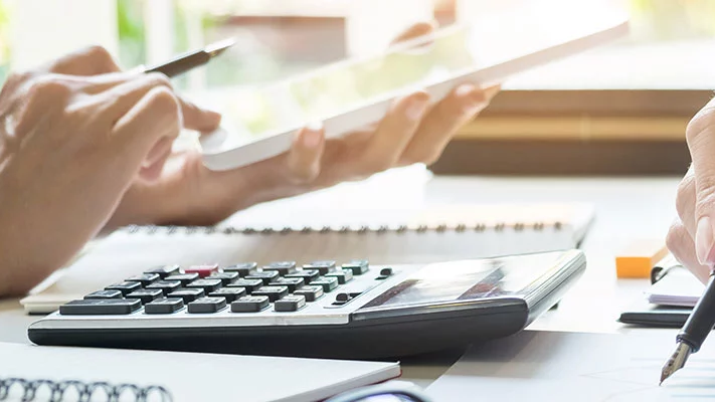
more distant of the spiral binding wire at column 351, row 230 / the calculator at column 317, row 308: The spiral binding wire
more distant of pixel column 42, row 120 / pixel column 352, row 342: Pixel column 42, row 120
pixel column 210, row 188 camera distance: 89.2 centimeters
distance from camera to pixel column 412, row 52: 92.2 centimeters
point-to-point distance pixel column 42, row 120–the spiral binding wire at column 351, row 230: 14.6 centimeters
distance between the calculator at column 317, row 308 and pixel column 210, row 188: 30.9 centimeters
